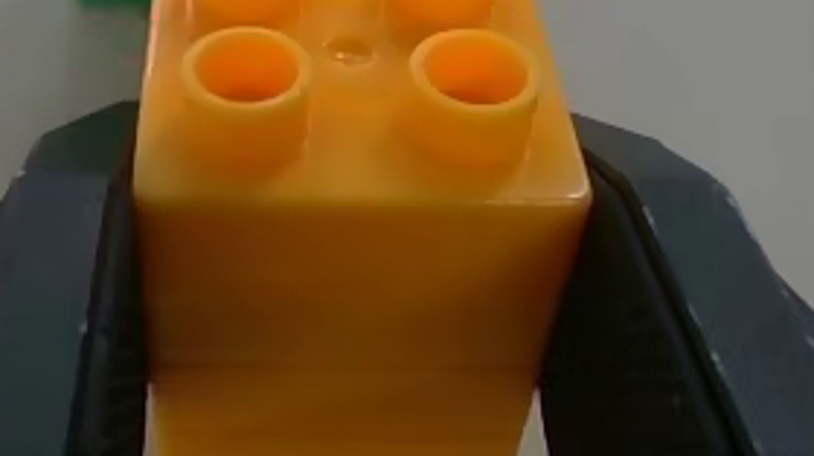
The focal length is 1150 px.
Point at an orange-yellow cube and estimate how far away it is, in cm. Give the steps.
Pixel: (364, 181)
Endpoints: (135, 196), (588, 196)
Size in pixels = 588 − 135 = 453 px
Physical size ≈ 3.1 cm
Distance = focal length × physical size ÷ size in pixels = 1150 × 3.1 ÷ 453 = 7.9 cm
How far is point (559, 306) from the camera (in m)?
0.085
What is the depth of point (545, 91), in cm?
8.7
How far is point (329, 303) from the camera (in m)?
0.084
